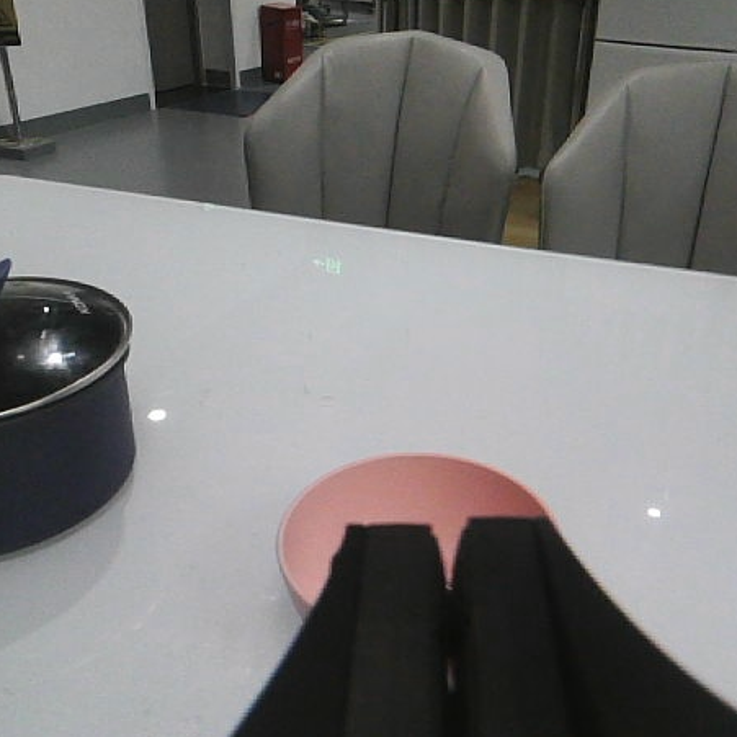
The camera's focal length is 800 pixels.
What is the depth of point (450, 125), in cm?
135.2
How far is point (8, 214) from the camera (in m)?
0.950
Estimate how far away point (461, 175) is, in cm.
133.6
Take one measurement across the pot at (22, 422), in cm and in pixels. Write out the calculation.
True span ≈ 16.6 cm
Edge pixels: (23, 278), (23, 546)
Span in pixels = 546 − 278 = 268 px
